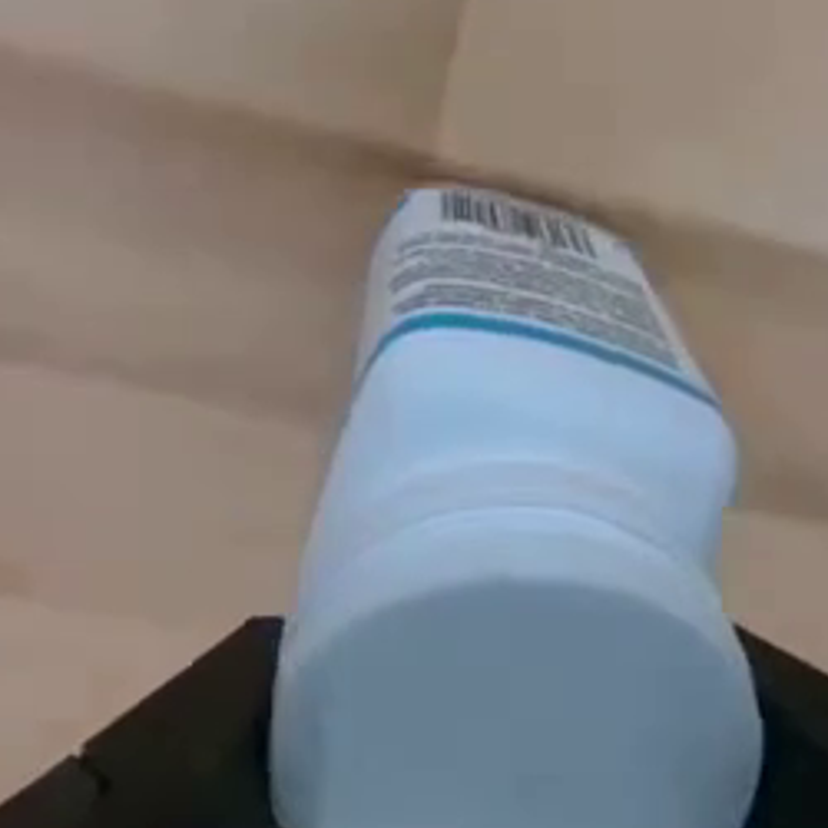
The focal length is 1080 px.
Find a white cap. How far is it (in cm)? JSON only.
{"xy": [518, 733], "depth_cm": 7.9}
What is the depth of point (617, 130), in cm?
15.6
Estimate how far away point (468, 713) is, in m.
0.08
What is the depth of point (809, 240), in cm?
16.4
